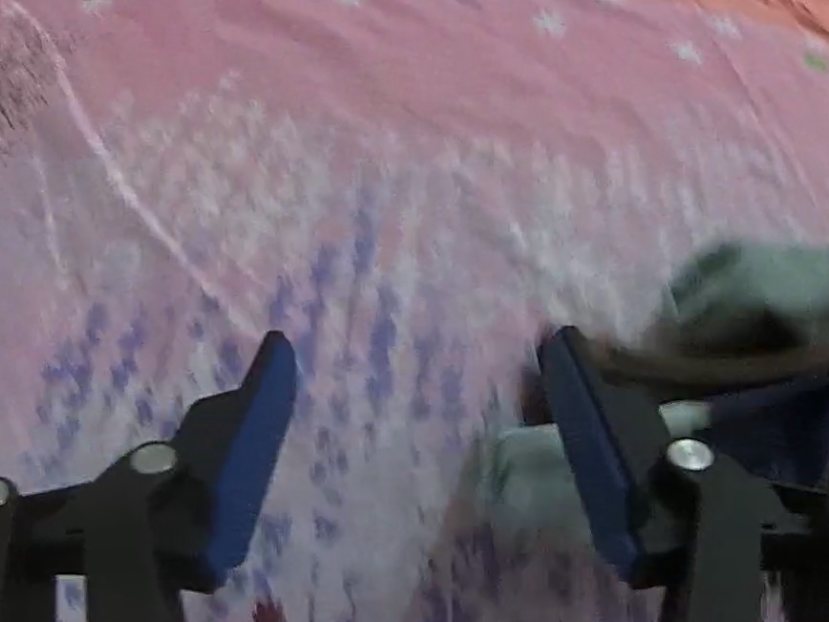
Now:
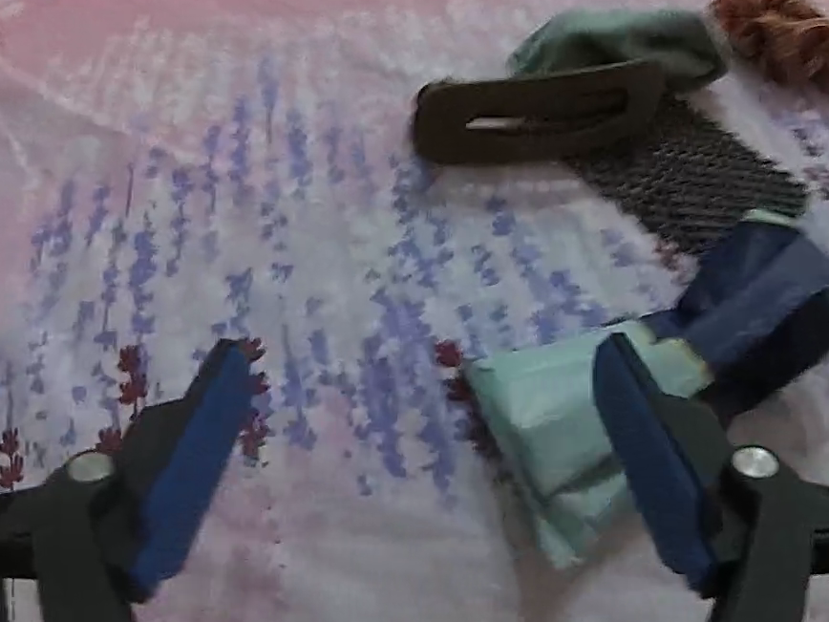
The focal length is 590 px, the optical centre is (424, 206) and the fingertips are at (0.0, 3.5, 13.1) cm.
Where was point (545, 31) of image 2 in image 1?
[720, 274]
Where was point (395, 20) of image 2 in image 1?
[540, 169]
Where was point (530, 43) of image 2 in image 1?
[697, 278]
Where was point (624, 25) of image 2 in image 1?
[817, 300]
